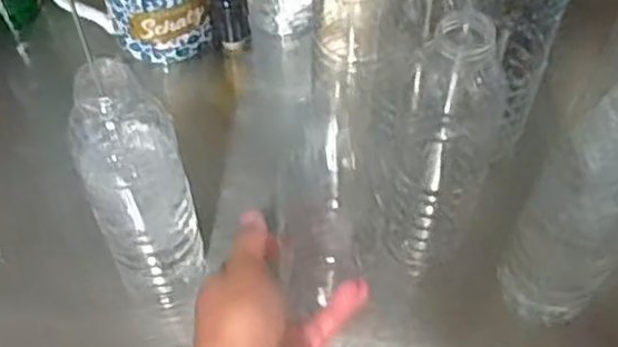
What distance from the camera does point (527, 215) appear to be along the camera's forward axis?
0.539 meters

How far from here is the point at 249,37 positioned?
682 mm

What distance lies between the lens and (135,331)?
0.574m

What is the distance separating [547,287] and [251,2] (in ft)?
1.114

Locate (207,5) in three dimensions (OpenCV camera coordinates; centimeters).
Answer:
(-8.4, -13.7, 65.3)

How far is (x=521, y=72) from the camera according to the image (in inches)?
20.15

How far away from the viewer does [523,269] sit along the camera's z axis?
53.7 centimetres

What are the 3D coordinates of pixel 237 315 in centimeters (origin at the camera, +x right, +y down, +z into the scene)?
(-3.4, 6.8, 36.5)

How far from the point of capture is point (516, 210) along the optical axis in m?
0.539

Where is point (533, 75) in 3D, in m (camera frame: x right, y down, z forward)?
(0.142, -0.061, 0.511)

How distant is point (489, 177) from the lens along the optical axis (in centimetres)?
53.2

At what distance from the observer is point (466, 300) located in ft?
1.760

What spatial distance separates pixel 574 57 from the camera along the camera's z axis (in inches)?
23.47

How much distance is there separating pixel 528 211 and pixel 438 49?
12.8cm

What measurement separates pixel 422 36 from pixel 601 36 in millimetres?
144
